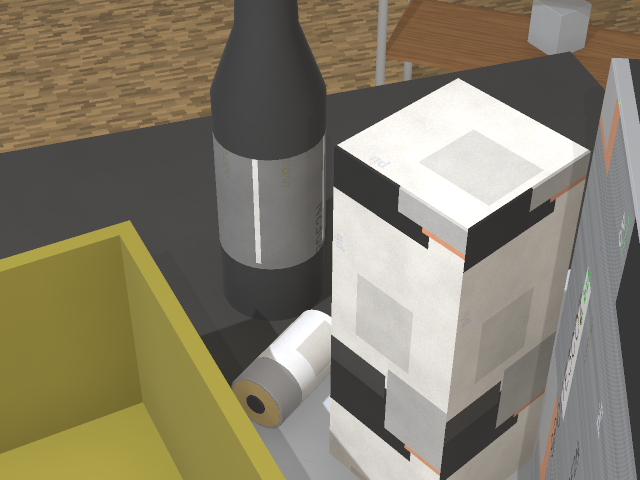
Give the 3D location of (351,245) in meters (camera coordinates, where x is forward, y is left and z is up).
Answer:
(0.501, -0.013, -0.002)

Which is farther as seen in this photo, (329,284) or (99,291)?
(329,284)

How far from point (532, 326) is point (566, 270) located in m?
0.029

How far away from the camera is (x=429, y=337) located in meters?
0.488

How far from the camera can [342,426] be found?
581mm

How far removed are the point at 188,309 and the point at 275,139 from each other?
0.139 m

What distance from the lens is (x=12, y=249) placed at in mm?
725

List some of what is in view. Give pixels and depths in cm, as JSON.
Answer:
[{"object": "battery", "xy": [286, 370], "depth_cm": 60.6}]

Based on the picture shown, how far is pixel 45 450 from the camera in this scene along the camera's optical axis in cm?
60.4

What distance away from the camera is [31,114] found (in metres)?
2.364

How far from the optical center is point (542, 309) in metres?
0.520

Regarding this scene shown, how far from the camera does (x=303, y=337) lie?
2.040ft

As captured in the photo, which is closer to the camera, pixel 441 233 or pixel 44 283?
pixel 441 233

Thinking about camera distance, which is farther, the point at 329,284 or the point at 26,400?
the point at 329,284

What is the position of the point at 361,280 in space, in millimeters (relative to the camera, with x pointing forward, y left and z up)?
(508, -18, -17)

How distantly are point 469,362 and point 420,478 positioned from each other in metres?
0.080

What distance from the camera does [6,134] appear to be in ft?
7.588

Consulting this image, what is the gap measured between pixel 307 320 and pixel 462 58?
159.2 cm
